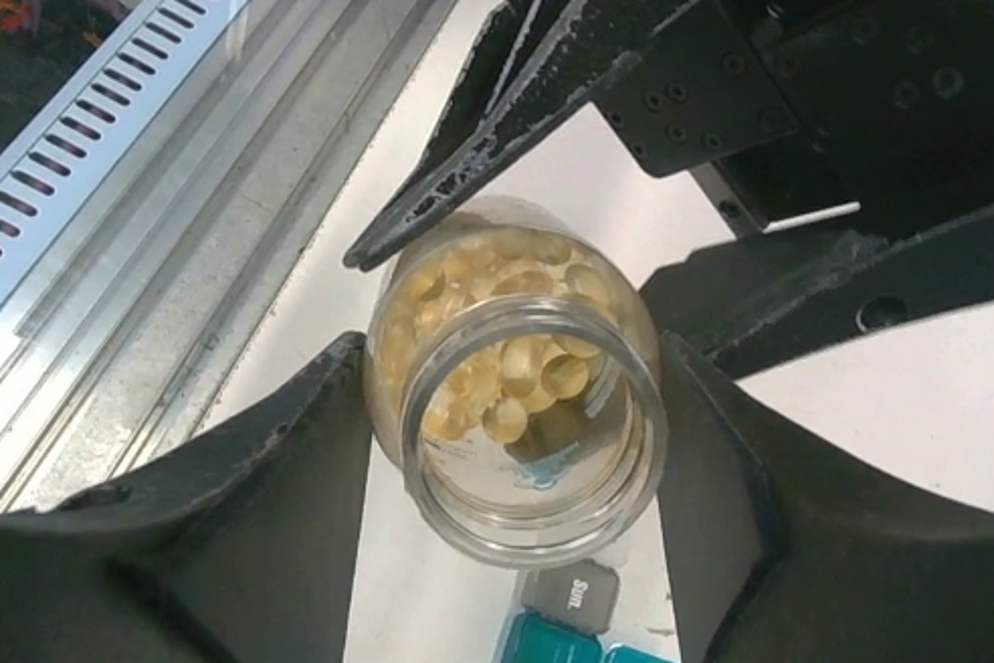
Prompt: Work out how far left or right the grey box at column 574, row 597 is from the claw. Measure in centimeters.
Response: right 2.4 centimetres

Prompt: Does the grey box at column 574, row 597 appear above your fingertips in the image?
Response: no

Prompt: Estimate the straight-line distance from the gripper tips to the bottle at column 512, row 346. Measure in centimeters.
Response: around 3.9 centimetres

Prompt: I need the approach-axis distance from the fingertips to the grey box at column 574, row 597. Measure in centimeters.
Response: around 2.1 centimetres

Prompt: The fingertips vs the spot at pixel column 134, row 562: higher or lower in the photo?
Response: higher

